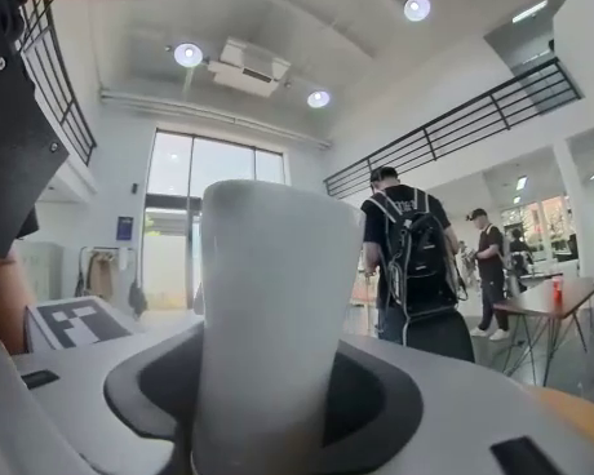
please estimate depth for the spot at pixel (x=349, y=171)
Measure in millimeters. 6483 mm
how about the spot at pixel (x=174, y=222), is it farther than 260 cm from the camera yes
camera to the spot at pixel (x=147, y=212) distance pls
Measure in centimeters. 401.5 cm
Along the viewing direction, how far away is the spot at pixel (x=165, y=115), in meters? 4.225 m
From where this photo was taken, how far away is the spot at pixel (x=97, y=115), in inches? 109.5 in
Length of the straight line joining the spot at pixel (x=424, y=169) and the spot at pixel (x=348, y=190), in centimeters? 261.5 cm
